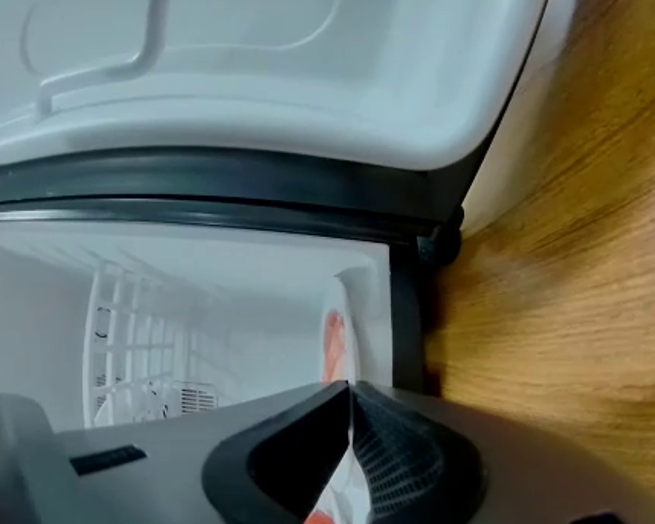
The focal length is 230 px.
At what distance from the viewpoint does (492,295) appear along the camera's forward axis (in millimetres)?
111

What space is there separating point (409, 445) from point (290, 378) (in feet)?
0.88

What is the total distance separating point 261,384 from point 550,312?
324mm

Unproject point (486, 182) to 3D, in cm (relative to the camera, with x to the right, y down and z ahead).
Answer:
(9.6, -5.0, 11.9)

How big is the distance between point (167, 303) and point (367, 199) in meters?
0.27

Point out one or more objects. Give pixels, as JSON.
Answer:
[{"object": "shrimp plate", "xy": [335, 335]}]

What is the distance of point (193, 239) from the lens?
13.0cm

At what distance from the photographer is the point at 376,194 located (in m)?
0.10

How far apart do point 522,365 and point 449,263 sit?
0.08m

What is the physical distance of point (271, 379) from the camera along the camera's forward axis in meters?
0.30

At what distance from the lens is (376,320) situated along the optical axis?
140 mm

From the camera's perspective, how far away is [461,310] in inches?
5.28

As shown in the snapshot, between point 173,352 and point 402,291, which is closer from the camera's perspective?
point 402,291

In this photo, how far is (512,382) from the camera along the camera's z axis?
0.09m

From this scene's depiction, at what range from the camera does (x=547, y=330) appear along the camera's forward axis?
0.07 m

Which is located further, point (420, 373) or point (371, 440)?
point (420, 373)

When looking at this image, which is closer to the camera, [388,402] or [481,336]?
[388,402]

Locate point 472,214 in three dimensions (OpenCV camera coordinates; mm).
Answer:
(93, -32, 131)
